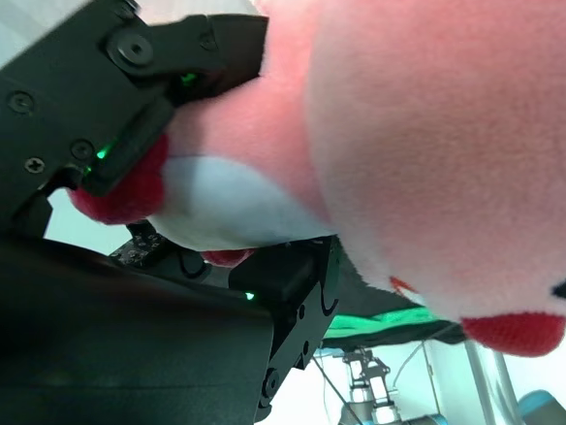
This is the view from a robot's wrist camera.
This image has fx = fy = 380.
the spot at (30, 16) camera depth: 15.4 cm
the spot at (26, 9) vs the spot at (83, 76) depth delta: 8.7 cm
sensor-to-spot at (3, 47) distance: 16.4 cm
